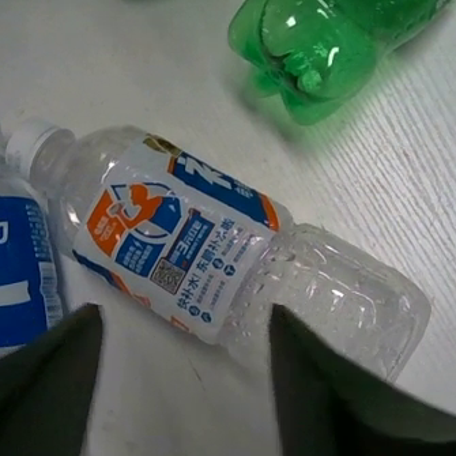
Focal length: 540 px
> Treating the image as a 2D array with row 0 at the bottom, is the green bottle seen at (357, 6) in a higher-numbered row than the blue-orange label seen at (193, 257)?
a. no
b. yes
b. yes
> If you average the pixel positions of the green bottle seen at (357, 6) and the blue-orange label seen at (193, 257), is the result to the right or left of the green bottle seen at (357, 6)?
a. right
b. left
b. left
> Which direction of camera yaw, left or right, would bring the green bottle seen at (357, 6) closer to the middle of the image?
a. right
b. left
a. right
